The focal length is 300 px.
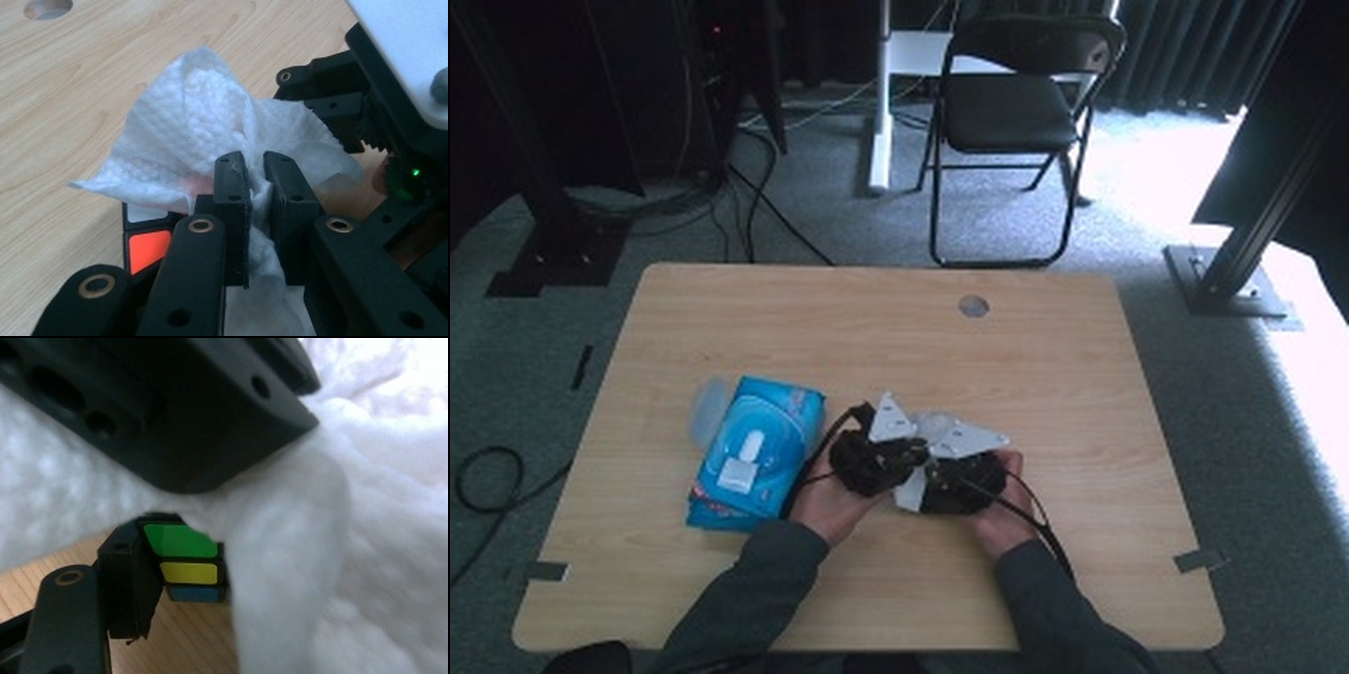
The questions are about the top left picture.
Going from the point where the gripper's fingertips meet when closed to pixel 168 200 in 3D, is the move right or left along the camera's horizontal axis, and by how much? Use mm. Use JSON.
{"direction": "left", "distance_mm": 30}

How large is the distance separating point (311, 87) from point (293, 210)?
0.273ft

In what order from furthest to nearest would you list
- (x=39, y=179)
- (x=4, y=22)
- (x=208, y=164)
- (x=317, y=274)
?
1. (x=4, y=22)
2. (x=39, y=179)
3. (x=208, y=164)
4. (x=317, y=274)

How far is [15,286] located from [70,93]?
15.2 centimetres

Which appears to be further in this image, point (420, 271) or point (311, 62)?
point (311, 62)

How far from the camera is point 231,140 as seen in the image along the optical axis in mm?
110

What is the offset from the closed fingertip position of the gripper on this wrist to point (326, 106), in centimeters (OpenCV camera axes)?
(3.3, -3.3, 1.1)

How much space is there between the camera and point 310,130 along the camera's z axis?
11.6 centimetres

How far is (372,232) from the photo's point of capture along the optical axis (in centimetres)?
10.3

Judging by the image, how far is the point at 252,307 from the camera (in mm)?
84

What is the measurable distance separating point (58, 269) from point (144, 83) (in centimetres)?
15.7

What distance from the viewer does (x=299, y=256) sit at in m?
0.080

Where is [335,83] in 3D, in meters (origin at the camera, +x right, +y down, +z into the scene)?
(0.049, -0.037, 0.134)

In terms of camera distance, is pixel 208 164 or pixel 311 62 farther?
pixel 311 62

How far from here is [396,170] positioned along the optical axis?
10.5 centimetres

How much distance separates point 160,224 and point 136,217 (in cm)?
1.1

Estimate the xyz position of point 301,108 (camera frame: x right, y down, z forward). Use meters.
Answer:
(0.029, -0.023, 0.115)

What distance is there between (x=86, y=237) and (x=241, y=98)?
128mm

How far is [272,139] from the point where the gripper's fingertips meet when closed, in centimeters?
2.1

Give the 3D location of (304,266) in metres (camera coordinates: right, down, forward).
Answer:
(0.021, 0.026, 0.081)

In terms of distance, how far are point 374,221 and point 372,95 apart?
0.046m

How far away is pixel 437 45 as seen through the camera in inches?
2.52

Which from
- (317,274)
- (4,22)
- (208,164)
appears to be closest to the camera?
(317,274)

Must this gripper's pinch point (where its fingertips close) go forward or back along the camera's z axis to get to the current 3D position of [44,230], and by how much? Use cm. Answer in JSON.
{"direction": "forward", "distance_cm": 7.0}

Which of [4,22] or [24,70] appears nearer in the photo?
[24,70]

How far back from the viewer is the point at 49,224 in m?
0.185

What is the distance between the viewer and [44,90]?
249 mm
